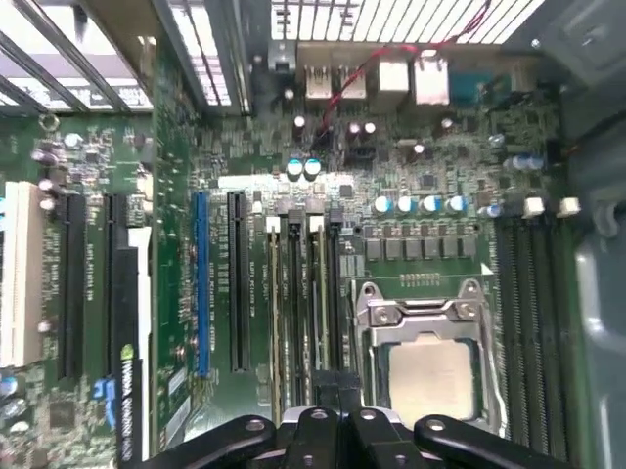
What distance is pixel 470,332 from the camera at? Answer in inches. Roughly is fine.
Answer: The depth is 8 in.
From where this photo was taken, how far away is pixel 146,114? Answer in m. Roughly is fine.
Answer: Around 0.20 m.
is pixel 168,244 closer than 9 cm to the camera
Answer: No.
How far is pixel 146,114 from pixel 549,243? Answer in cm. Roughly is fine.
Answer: Best guess: 23 cm.
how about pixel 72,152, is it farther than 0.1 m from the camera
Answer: Yes.
